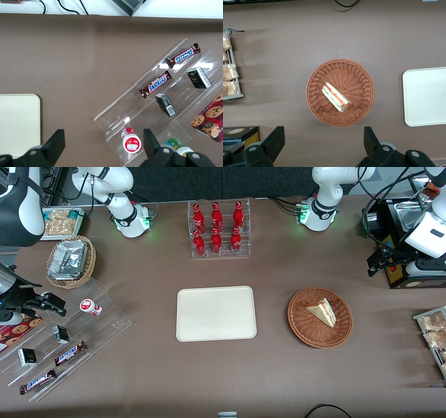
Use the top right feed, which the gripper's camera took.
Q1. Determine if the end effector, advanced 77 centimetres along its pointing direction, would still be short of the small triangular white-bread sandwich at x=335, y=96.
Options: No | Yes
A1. No

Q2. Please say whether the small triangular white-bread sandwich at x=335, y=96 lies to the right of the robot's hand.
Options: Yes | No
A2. Yes

